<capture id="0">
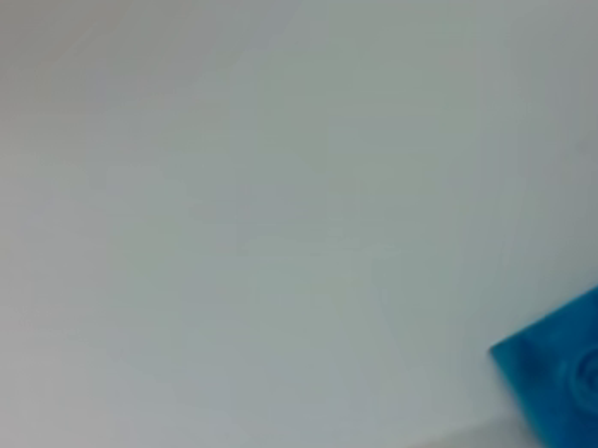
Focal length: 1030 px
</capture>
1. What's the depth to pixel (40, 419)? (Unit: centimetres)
Close to 20.1 centimeters.
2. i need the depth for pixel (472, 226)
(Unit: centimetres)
Its depth is about 20.1 centimeters.
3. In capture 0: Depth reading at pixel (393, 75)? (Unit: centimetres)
I'd say 20.9 centimeters.
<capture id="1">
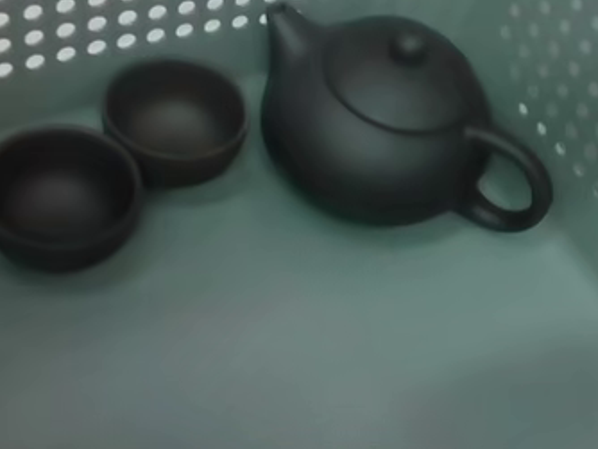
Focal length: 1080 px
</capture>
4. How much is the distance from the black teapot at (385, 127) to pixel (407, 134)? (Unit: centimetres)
The distance is about 0.8 centimeters.
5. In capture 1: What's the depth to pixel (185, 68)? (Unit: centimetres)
About 38.7 centimeters.
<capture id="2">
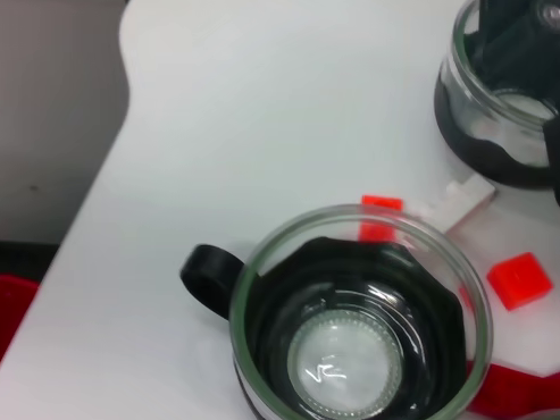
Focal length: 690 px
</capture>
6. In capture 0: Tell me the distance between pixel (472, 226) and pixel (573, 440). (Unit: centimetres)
It comes to 4.5 centimeters.
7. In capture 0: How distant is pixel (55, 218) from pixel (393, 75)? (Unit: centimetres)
They're about 7.3 centimeters apart.
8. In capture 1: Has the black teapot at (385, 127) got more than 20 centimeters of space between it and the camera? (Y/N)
Y
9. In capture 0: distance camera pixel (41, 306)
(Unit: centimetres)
20.6 centimeters or so.
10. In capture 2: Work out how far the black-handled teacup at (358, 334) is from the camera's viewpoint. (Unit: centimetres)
Roughly 23.8 centimeters from the viewpoint.
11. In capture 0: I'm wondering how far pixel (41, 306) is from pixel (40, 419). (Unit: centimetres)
About 2.2 centimeters apart.
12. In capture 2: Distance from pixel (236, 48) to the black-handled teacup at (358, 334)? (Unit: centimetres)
It's about 14.2 centimeters.
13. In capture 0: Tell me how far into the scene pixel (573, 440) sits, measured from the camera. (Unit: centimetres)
Roughly 18.3 centimeters from the viewpoint.
